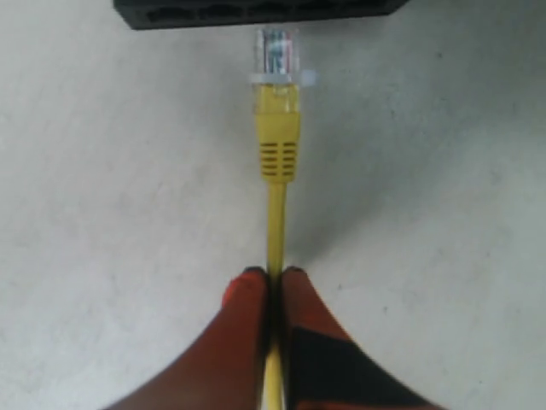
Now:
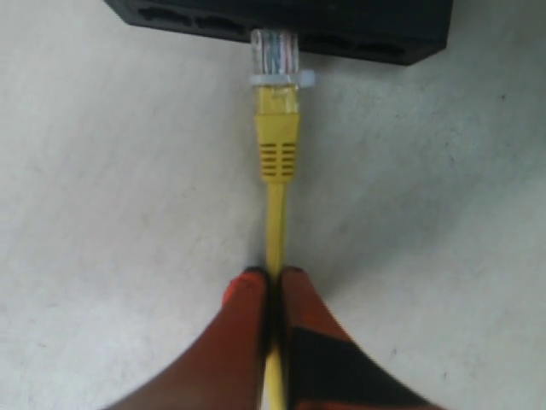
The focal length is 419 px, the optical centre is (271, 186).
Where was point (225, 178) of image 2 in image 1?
[184, 125]
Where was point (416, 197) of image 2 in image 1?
[361, 147]
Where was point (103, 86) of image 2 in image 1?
[67, 35]
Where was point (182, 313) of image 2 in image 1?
[144, 252]
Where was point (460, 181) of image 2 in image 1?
[400, 132]
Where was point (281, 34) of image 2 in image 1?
moved
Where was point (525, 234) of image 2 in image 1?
[457, 182]
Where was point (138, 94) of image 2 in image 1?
[101, 43]
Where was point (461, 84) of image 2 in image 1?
[401, 42]
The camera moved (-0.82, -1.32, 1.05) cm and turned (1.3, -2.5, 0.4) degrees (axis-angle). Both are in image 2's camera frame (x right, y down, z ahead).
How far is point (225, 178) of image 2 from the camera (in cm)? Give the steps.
In image 1: (184, 125)
Lens distortion: small
Corrected for the turn = (184, 125) rotated by (-1.3, 2.5, -0.4) degrees = (203, 136)
Disparity in y = 136 - 178 = -42 px
Pixels from centre = 136 - 186 = -50 px
Depth = (focal length * move down - pixels from centre * move ahead) / disparity = (419 * (-1.32) - (-50) * 1.05) / (-42) = (-553.08 - (-52.5)) / (-42) = -500.58 / (-42) = 11.9 cm
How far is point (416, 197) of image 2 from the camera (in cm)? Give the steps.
In image 1: (361, 147)
Lens distortion: small
Corrected for the turn = (361, 147) rotated by (-1.3, 2.5, -0.4) degrees = (380, 156)
Disparity in y = 156 - 197 = -41 px
Pixels from centre = 156 - 186 = -30 px
Depth = (focal length * move down - pixels from centre * move ahead) / disparity = (419 * (-1.32) - (-30) * 1.05) / (-41) = (-553.08 - (-31.5)) / (-41) = -521.58 / (-41) = 12.7 cm
